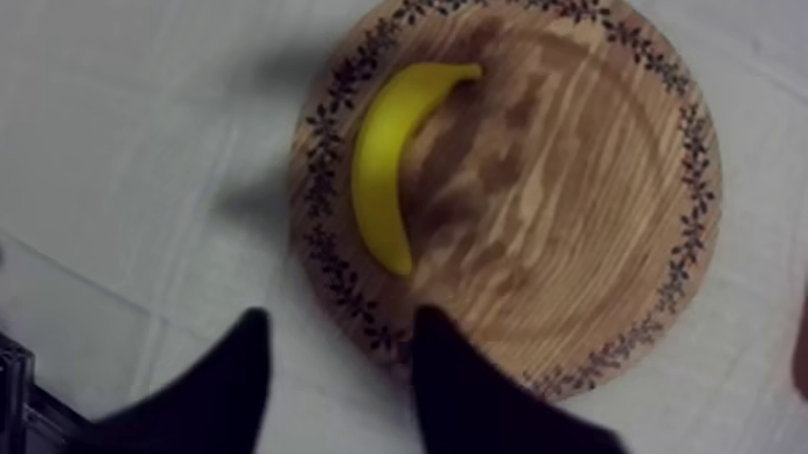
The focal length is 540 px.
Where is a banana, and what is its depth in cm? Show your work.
Position in the image: (383, 166)
Edges: (368, 248), (434, 62)
Apparent span = sqrt((434 - 368)^2 + (248 - 62)^2) = 197 px
True span: about 13.0 cm
Depth = focal length * true span / apparent span = 540 * 13.0 / 197 = 35.6 cm
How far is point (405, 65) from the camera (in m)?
0.358
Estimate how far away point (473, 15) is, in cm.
35.0
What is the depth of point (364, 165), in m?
0.334
